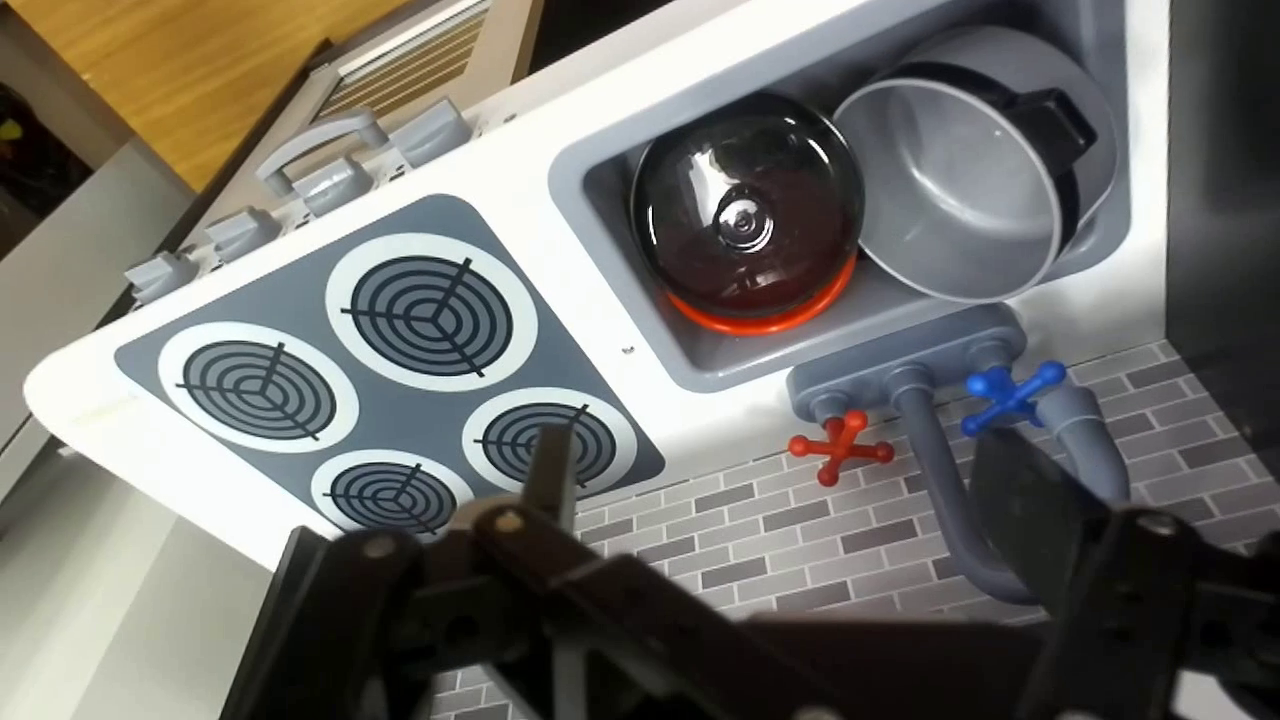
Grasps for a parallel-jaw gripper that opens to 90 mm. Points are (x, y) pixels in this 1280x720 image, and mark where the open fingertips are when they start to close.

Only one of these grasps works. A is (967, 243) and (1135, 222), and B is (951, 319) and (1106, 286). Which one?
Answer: A

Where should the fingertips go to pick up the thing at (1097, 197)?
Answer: [[970, 151], [1137, 108]]

